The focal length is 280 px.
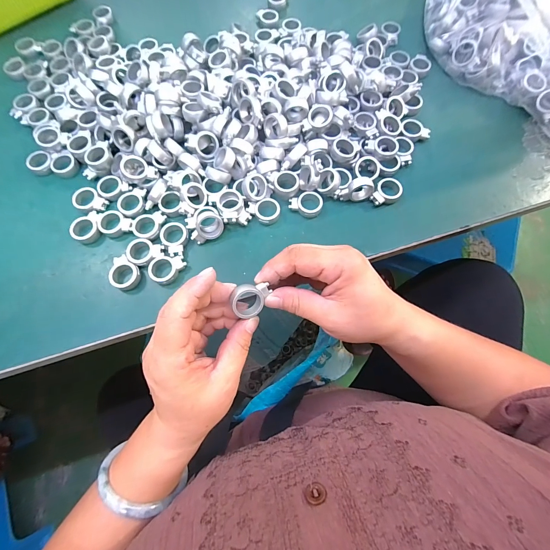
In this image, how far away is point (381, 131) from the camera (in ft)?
0.994

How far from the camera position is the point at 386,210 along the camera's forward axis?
29.4 cm

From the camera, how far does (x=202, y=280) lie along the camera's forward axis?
186 millimetres

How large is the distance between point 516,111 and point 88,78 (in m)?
0.497

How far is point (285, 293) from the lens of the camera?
0.713 ft

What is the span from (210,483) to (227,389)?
0.065 m

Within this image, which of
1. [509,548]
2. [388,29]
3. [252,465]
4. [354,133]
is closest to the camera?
[509,548]

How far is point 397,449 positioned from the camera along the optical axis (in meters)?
0.186

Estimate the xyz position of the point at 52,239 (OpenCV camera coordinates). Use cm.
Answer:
(-22.2, -3.6, 28.1)

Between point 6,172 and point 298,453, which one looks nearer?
point 298,453

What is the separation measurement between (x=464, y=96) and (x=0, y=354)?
0.559 m

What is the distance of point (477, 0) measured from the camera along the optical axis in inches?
12.96

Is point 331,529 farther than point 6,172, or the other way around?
point 6,172

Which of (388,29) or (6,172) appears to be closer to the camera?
(6,172)

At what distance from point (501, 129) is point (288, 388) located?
391 millimetres

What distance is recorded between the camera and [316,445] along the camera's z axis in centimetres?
20.5

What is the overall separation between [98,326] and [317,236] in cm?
22.4

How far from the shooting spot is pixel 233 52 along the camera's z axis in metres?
0.331

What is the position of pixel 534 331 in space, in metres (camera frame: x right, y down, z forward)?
(0.884, 0.191, 0.956)

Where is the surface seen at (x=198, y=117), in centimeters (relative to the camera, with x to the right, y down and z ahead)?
(-8.1, -16.6, 29.7)

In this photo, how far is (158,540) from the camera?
0.177m

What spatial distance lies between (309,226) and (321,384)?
0.680m

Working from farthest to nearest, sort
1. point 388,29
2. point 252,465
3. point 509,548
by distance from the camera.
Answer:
1. point 388,29
2. point 252,465
3. point 509,548
